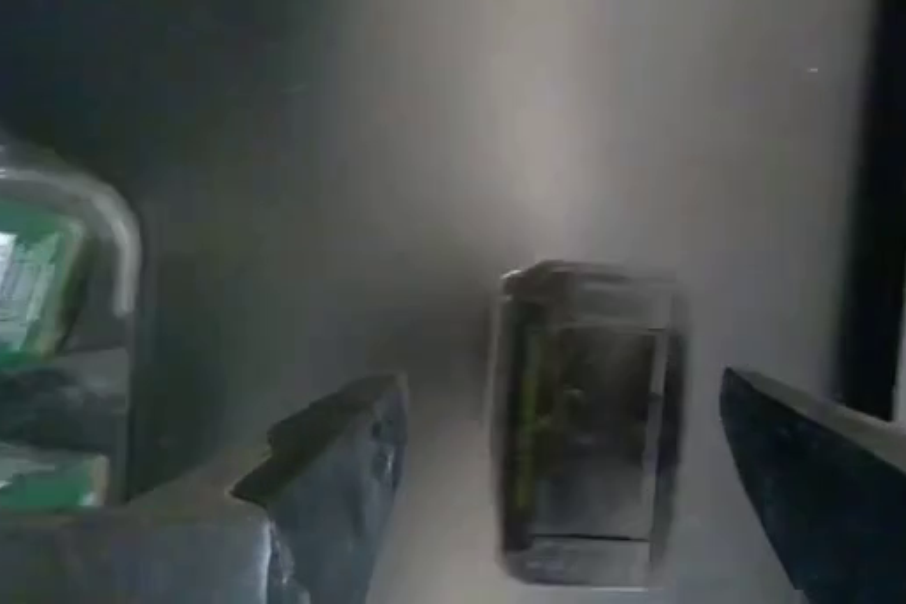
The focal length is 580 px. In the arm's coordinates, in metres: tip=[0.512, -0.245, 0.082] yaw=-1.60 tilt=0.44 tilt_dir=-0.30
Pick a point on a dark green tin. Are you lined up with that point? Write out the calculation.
Dark green tin: pixel (585, 417)
Spot straight below the gripper: (566, 385)
Gap right in the image ≈ 0.002 m
Gap up in the image ≈ -0.005 m
Image right, in the arm's axes = (cos(yaw), sin(yaw)) = (cos(-1.60), sin(-1.60)) = (-0.029, -1.000)
Image up, in the arm's axes = (-sin(yaw), cos(yaw)) = (1.000, -0.029)
Move = gap right × image right + gap up × image up = 0.002 × (-0.029, -1.000) + (-0.005) × (1.000, -0.029) = (-0.005, -0.002) m
New position = tip + move = (0.512, -0.245) + (-0.005, -0.002) = (0.507, -0.247) m
Length of the move = √((-0.005)² + (-0.002)²) = 0.005 m
Lined up (within 0.02 m)? 0.005 < 0.02, so yes
